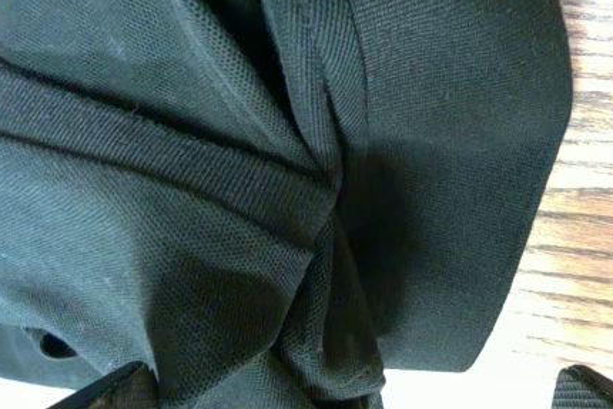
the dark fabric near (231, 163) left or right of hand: left
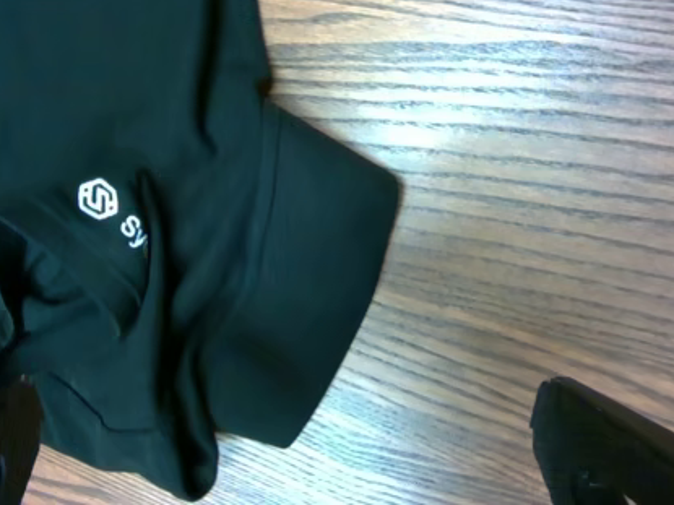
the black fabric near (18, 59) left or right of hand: left
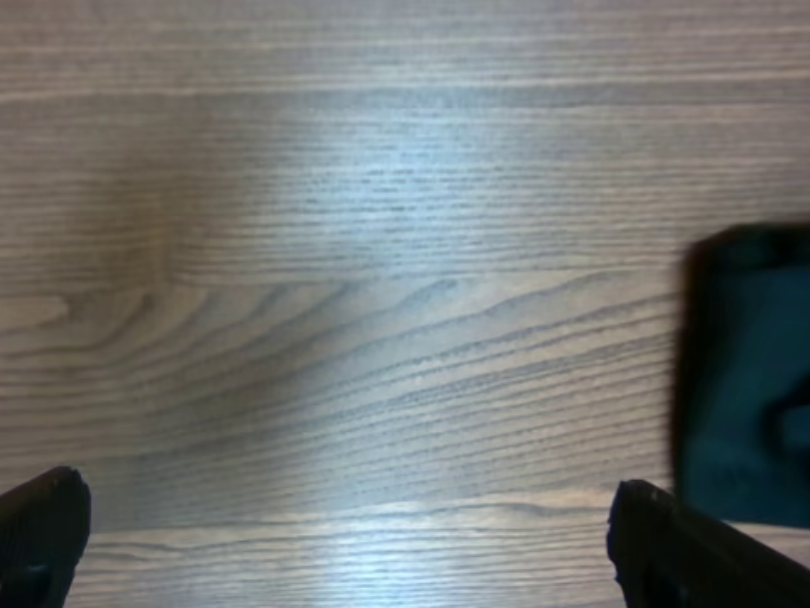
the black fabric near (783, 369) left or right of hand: right
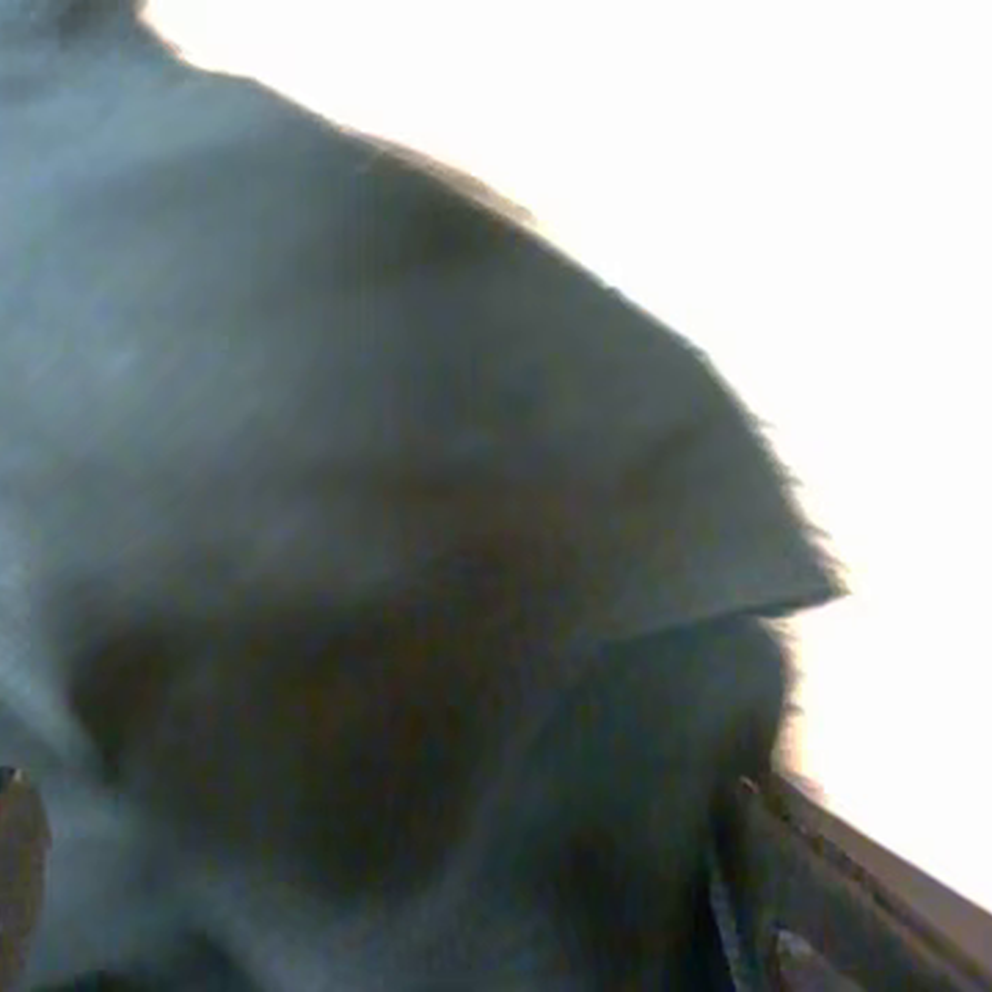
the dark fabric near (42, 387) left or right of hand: left
